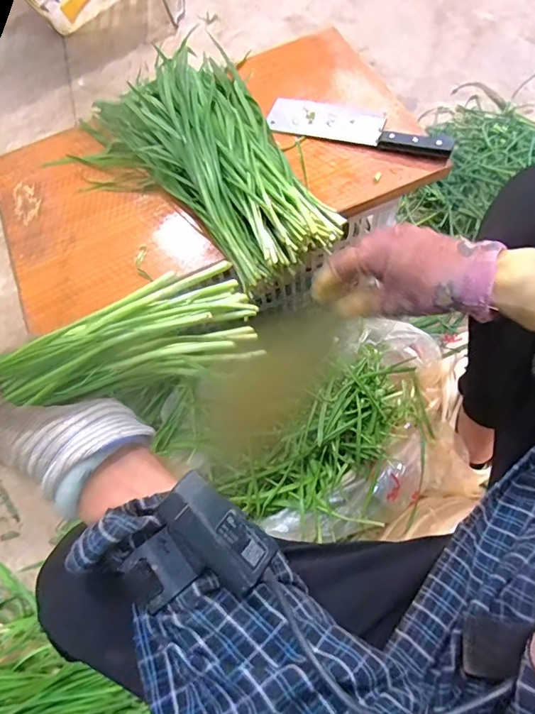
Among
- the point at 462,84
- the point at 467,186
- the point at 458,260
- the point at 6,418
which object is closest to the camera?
the point at 6,418

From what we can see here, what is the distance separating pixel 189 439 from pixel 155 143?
0.459 m

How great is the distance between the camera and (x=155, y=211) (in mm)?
616

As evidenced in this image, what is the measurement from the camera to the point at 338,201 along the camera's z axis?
59.1 cm

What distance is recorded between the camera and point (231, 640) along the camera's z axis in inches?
9.49

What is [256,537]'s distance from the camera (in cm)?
24.7

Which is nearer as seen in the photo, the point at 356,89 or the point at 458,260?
the point at 458,260

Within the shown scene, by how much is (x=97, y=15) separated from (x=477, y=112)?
44.54 inches

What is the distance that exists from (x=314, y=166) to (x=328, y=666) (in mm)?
584

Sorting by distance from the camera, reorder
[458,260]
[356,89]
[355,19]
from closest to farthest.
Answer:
[458,260] < [356,89] < [355,19]

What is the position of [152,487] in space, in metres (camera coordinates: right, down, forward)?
(-0.076, 0.087, 0.287)

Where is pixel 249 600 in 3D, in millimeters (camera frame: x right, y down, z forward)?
(-11, 143, 255)

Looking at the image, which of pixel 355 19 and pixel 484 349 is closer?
pixel 484 349

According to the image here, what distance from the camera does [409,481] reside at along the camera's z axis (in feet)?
2.167

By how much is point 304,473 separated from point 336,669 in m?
0.436

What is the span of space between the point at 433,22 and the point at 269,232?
115.4 cm

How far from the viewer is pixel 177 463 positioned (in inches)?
27.72

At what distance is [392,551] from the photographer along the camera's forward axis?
14.62 inches

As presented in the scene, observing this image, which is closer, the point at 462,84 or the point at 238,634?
the point at 238,634

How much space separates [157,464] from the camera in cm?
30.3

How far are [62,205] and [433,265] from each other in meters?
0.547

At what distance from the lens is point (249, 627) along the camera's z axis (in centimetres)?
24.4

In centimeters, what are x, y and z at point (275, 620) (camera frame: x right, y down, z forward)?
(0.5, 15.3, 25.1)
